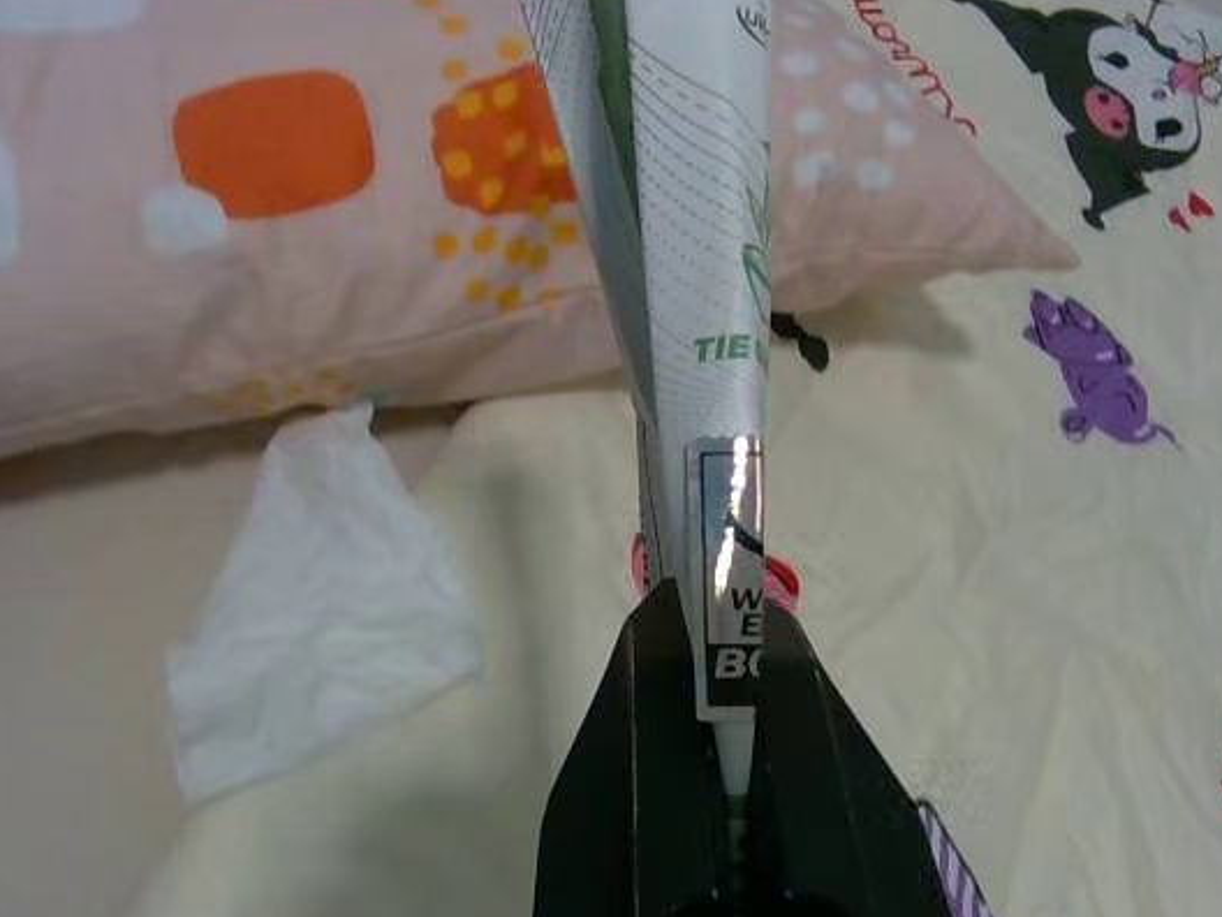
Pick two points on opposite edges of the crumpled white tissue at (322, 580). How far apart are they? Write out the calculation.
True span ≈ 9.5 cm
Endpoints: (167, 662), (438, 520)
Span in pixels = √((438 − 167)² + (662 − 520)²) = 306 px
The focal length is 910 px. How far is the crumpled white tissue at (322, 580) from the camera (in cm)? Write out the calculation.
Distance = focal length × true span / span in pixels = 910 × 9.5 / 306 = 28.3 cm
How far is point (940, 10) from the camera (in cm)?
63.6
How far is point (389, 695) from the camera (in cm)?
29.5
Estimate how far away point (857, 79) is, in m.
0.35
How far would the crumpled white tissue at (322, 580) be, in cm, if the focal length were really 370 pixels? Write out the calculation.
Distance = focal length × true span / span in pixels = 370 × 9.5 / 306 = 11.5 cm
